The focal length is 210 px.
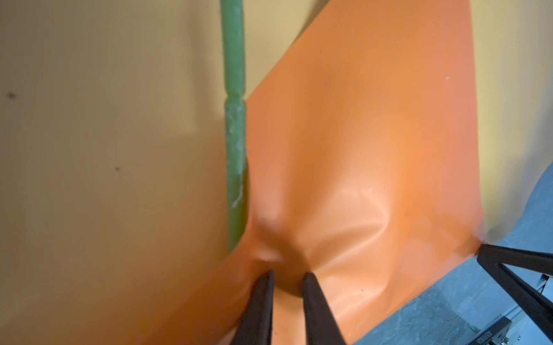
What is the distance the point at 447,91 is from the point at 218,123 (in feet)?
0.333

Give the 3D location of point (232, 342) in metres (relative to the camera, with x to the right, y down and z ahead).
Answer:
(-0.012, 0.045, 0.063)

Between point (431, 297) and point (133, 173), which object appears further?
point (431, 297)

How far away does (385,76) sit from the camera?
0.078 m

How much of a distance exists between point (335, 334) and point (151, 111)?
0.079m

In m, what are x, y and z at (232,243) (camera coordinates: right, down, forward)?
(-0.016, 0.025, 0.082)

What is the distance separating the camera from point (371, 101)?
0.080 metres

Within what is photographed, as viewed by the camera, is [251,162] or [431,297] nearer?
[251,162]

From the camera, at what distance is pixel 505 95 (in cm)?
11.9

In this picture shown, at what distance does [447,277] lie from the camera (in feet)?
0.648

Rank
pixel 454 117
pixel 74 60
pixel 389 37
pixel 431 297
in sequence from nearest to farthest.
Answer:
pixel 74 60
pixel 389 37
pixel 454 117
pixel 431 297

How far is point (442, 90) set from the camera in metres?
0.093

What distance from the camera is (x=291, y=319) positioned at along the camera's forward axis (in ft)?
0.340

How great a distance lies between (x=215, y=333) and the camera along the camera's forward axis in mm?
85

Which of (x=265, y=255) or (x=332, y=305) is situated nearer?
(x=265, y=255)

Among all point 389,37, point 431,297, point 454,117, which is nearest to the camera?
point 389,37

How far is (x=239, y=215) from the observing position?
0.079 metres

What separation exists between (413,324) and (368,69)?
22.0 centimetres

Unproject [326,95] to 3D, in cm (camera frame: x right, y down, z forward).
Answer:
(1.7, -2.5, 7.4)

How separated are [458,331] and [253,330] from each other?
0.330m

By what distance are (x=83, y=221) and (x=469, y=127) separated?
0.169 metres

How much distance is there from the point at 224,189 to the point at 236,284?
36 millimetres

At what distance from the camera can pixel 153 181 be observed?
0.065 m
